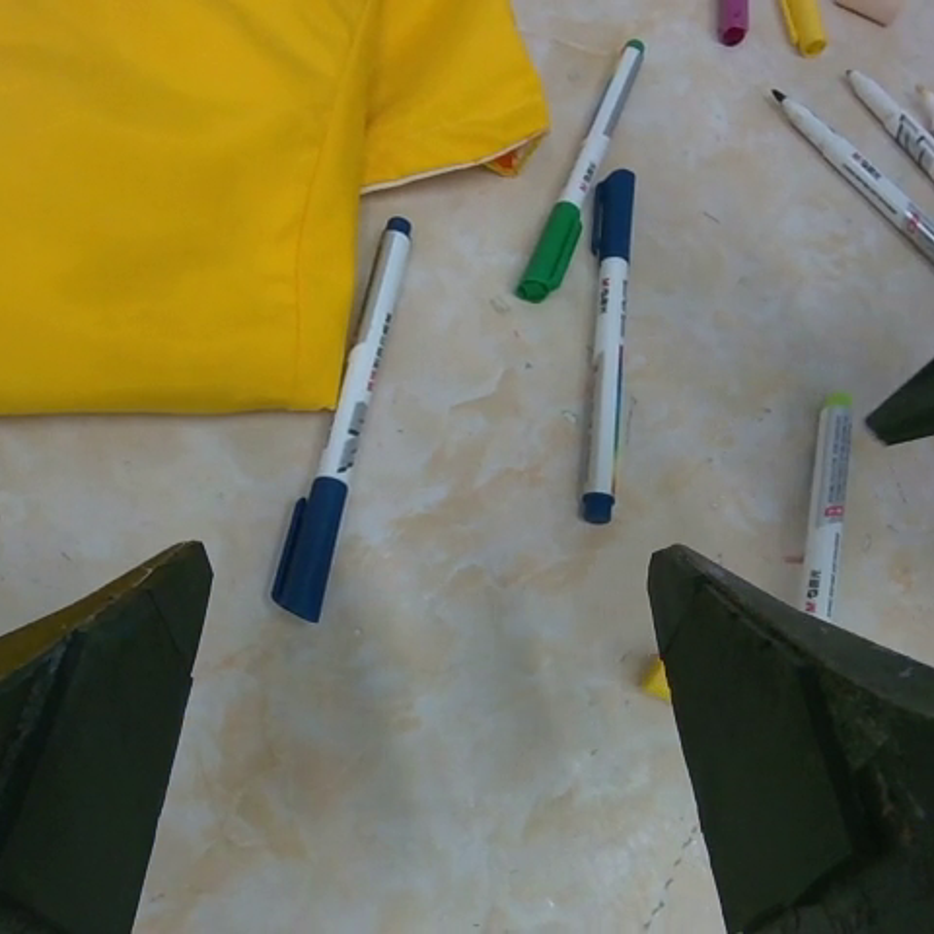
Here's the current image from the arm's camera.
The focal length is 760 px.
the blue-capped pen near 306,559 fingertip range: 7.5 centimetres.
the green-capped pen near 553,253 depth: 27.0 centimetres.
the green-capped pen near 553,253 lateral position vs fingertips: 4.3 centimetres right.
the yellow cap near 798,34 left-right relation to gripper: Right.
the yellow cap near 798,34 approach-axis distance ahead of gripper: 30.0 centimetres.
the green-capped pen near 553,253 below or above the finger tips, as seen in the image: Above.
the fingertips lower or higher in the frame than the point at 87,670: Higher.
